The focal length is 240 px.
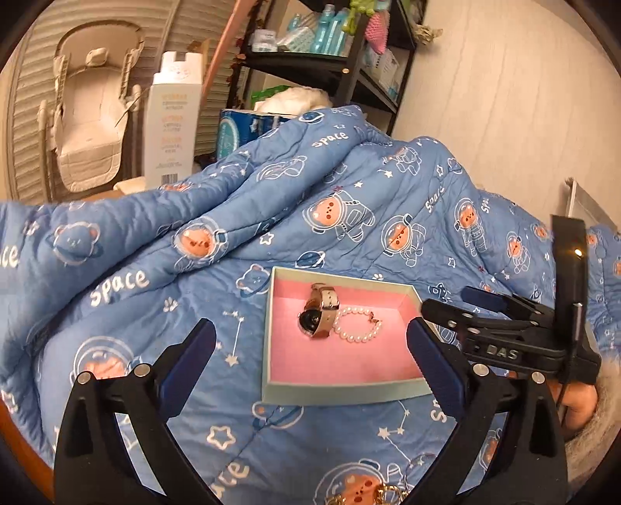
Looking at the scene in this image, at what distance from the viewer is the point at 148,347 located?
17.4cm

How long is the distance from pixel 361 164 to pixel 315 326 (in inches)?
12.25

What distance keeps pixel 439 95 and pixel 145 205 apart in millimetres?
1465

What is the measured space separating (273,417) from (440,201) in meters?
0.466

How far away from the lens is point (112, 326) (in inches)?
6.31

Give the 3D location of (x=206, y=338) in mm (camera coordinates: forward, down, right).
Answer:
(97, 40, -47)

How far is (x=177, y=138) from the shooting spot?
41.2 centimetres

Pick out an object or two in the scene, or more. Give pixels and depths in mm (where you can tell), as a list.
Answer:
- quilt (349,187): 372 mm
- watch (316,317)

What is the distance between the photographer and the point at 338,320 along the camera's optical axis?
0.956ft

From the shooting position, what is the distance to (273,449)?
144mm

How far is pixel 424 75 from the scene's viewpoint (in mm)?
982

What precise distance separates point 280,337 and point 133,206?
22.7 centimetres

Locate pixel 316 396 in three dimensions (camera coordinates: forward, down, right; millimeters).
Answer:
(175, 123, 6)

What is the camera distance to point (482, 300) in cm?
20.2

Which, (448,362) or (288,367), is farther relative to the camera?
(288,367)

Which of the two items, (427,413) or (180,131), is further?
(180,131)

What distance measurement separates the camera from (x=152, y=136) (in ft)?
1.217

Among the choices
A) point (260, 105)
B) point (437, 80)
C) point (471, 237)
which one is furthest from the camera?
point (437, 80)
